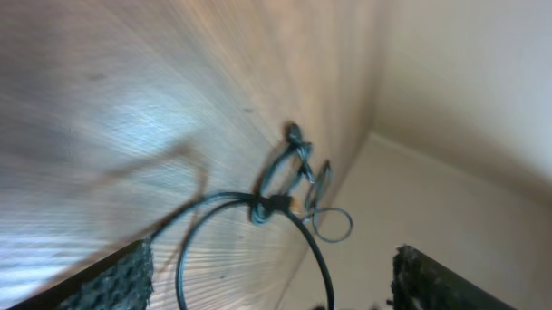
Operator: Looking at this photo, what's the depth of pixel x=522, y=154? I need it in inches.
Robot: 30.9 inches
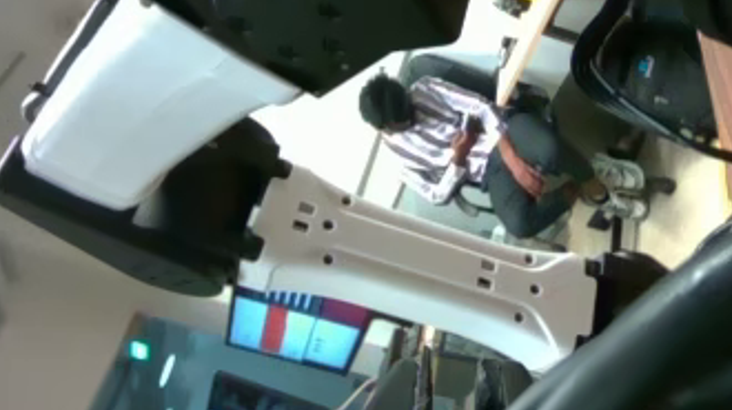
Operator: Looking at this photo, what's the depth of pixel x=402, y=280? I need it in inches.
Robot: 15.3 inches
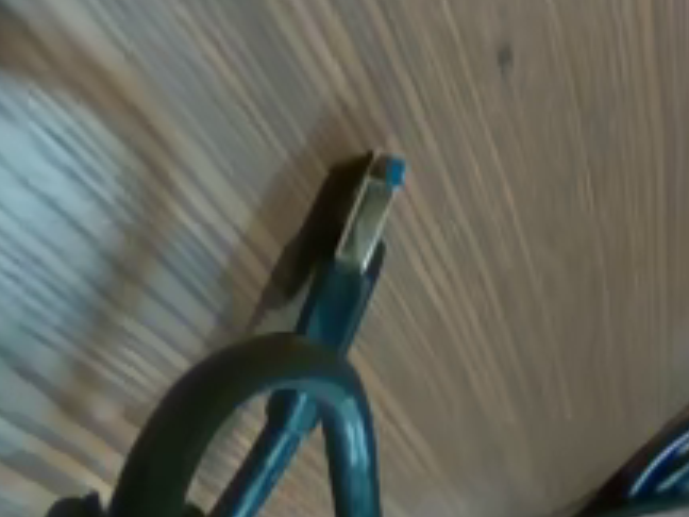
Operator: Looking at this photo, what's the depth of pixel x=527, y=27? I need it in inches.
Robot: 5.8 inches
